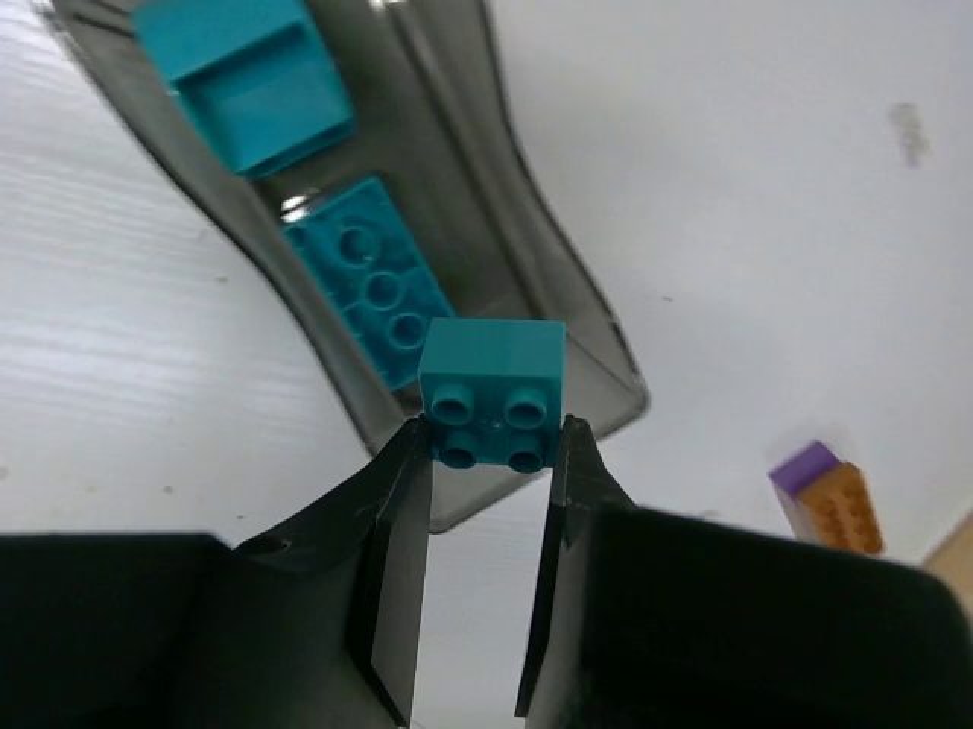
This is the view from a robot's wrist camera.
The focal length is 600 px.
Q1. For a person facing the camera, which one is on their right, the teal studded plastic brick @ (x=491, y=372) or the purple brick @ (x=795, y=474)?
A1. the teal studded plastic brick

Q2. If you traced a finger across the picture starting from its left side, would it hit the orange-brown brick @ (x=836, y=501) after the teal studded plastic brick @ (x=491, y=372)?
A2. yes

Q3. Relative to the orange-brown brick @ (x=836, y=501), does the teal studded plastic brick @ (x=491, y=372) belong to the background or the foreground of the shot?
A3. the foreground

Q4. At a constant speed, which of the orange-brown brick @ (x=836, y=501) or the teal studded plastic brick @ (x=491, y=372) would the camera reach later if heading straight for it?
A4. the orange-brown brick

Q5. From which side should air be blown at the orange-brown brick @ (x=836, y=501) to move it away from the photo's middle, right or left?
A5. left

